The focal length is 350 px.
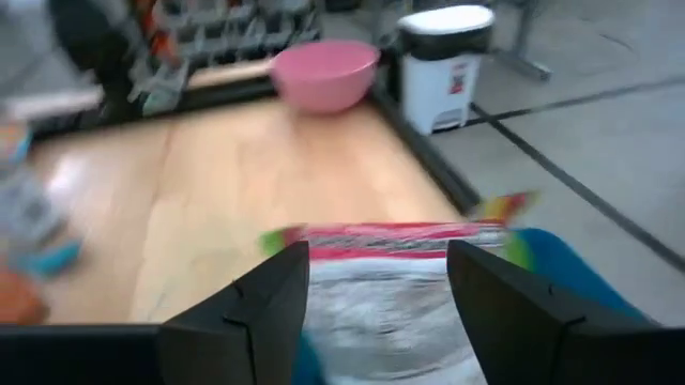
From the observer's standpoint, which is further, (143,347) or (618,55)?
(618,55)

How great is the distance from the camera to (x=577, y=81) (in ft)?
7.871

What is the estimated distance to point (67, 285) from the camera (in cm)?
30.5

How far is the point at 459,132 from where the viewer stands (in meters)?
2.033

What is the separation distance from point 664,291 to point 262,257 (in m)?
1.464

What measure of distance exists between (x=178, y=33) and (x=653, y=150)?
2.592 metres

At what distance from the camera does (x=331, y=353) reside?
161 mm

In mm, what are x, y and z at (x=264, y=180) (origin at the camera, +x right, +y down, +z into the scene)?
(-92, -16, 403)

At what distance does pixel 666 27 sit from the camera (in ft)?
10.039

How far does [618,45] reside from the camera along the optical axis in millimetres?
2843

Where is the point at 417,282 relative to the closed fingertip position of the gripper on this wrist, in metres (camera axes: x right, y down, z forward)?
(0.026, 0.025, 0.060)

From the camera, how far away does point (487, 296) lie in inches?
3.23

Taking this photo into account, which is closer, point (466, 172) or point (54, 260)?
point (54, 260)

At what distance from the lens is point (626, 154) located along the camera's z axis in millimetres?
1748

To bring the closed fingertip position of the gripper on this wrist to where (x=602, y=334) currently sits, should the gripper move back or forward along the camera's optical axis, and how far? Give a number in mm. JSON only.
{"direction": "back", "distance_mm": 58}

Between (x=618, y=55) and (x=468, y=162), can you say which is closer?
(x=468, y=162)

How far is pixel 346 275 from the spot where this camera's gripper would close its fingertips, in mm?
66

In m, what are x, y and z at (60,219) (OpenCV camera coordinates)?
(-0.295, 0.027, 0.357)

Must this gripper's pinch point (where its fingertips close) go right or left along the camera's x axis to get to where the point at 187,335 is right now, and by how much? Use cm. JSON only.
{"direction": "left", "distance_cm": 2.9}

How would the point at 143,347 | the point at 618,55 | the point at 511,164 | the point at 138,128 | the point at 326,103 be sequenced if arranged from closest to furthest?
the point at 143,347 < the point at 326,103 < the point at 138,128 < the point at 511,164 < the point at 618,55

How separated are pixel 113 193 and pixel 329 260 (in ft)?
1.149

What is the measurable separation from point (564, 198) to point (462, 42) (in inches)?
33.75

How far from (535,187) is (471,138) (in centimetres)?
49.0

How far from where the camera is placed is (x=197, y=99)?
21.60 inches

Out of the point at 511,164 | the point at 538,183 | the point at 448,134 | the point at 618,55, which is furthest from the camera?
the point at 618,55

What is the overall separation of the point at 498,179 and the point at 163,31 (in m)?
1.985

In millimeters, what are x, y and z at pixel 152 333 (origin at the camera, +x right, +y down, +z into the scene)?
(-19, 14, 35)
